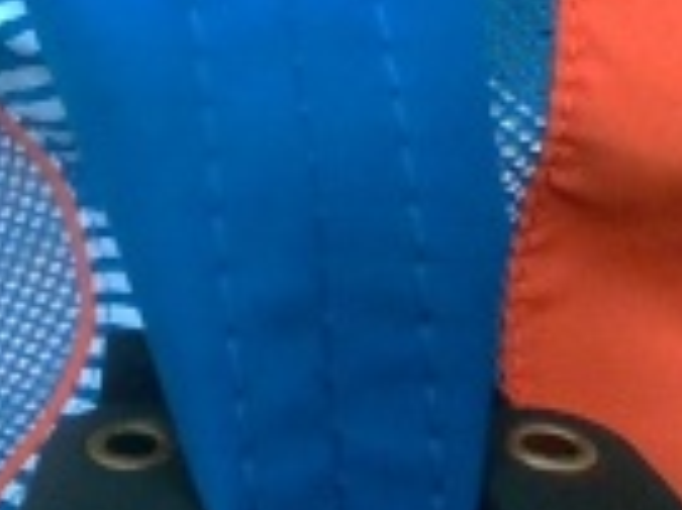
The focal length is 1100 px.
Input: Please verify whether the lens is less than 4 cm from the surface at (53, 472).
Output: no
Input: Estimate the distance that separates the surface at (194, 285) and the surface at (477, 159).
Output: My estimate is 2.1 cm.
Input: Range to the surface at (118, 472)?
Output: Estimated at 7.5 cm.
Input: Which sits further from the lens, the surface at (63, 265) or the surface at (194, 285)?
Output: The farther one is the surface at (63, 265).
